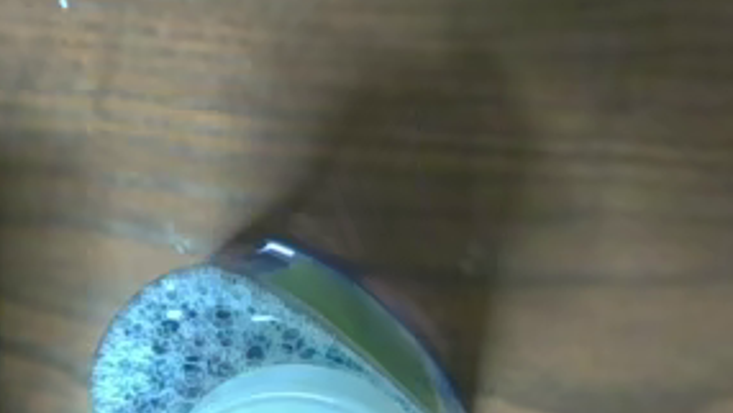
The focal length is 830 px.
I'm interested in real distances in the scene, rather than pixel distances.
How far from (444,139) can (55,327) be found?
0.122m

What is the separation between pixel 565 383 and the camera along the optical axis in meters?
0.234

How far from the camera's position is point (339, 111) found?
0.234 metres

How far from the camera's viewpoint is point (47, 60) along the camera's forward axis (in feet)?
0.755

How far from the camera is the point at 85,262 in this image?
9.03 inches

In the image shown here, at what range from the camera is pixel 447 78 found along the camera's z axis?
0.235m

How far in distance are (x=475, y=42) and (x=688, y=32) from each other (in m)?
0.056

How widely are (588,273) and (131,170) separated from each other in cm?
12.9

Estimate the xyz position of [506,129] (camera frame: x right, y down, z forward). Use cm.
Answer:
(3.7, -2.1, 23.5)

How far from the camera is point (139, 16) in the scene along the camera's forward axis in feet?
0.760

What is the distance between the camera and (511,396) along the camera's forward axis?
0.766 feet

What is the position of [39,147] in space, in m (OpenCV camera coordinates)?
(-0.094, -0.017, 0.230)

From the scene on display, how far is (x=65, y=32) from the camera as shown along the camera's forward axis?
0.231 metres

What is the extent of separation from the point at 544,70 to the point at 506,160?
2.6 cm

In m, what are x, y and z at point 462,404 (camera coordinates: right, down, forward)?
(0.025, 0.054, 0.233)

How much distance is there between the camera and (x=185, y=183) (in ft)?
0.759

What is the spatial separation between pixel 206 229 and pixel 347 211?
4.0 centimetres

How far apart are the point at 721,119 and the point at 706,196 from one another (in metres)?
0.021
